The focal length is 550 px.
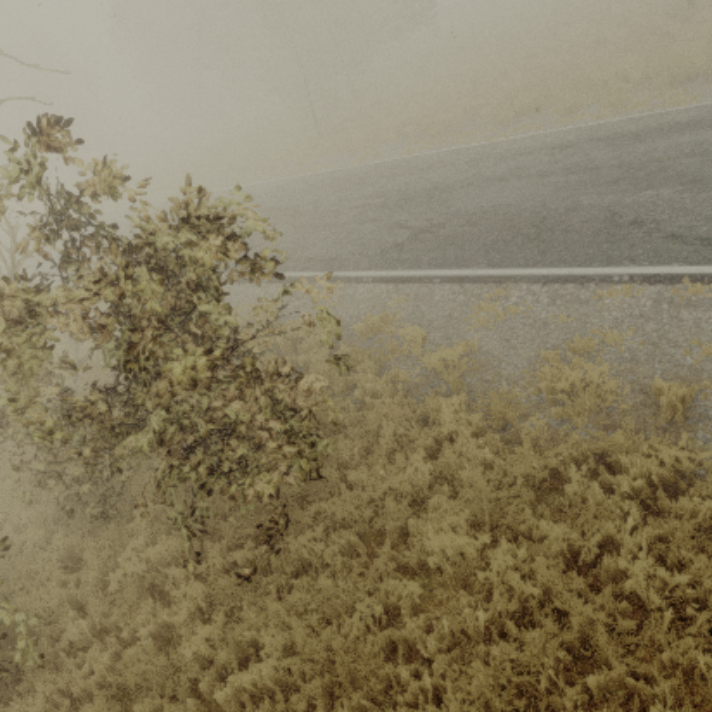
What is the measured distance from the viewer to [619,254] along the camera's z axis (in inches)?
387

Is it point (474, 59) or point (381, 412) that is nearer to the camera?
point (381, 412)

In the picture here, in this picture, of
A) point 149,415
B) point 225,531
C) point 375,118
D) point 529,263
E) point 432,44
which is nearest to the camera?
point 149,415

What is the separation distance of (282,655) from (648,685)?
3.50 meters

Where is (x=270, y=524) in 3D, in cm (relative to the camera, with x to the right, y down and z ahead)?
(-106, 198, 660)

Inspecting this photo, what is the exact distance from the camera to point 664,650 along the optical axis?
5.43 meters

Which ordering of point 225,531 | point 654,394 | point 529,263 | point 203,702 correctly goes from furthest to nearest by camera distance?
point 529,263
point 225,531
point 654,394
point 203,702

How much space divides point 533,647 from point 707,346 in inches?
186

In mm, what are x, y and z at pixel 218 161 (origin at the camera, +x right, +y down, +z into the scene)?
(-7806, -10941, 29696)

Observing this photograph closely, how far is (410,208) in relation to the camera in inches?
565

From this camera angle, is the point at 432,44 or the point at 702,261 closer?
the point at 702,261

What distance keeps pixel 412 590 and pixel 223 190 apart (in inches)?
827

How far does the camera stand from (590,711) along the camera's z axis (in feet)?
17.1

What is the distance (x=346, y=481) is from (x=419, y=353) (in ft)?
8.82

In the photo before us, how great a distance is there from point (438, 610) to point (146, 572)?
382cm

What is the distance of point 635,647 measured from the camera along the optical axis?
5514 millimetres

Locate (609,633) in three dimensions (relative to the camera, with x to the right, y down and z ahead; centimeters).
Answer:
(231, 257, 566)

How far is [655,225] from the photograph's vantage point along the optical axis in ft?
33.2

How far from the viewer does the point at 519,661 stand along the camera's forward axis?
5.54 m

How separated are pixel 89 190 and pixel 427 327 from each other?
6.88 m

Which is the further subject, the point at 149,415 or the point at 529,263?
the point at 529,263

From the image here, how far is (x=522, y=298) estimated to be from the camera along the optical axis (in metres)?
10.0
